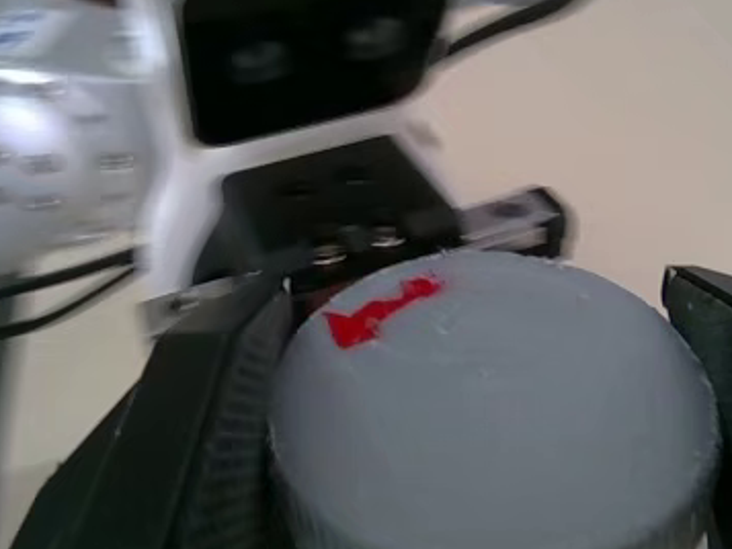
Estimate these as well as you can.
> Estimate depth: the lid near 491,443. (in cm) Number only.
7.7
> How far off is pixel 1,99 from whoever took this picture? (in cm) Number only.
20.3
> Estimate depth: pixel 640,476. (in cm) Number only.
7.3
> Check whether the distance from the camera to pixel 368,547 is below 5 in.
yes
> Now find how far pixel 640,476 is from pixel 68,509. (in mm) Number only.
48
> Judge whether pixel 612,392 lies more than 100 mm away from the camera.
no
